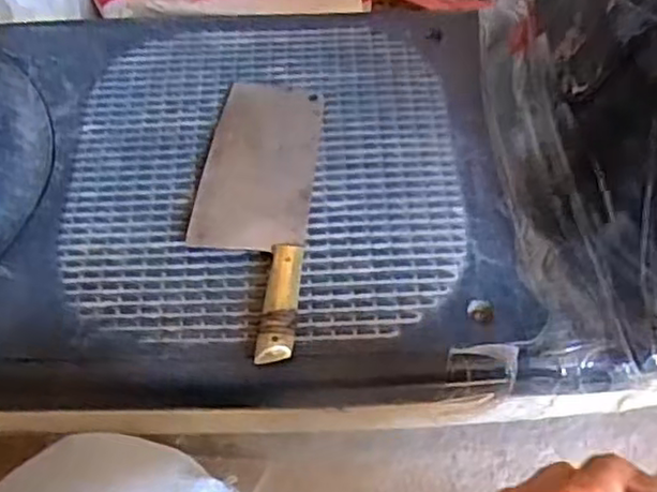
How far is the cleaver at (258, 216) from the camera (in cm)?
47.9
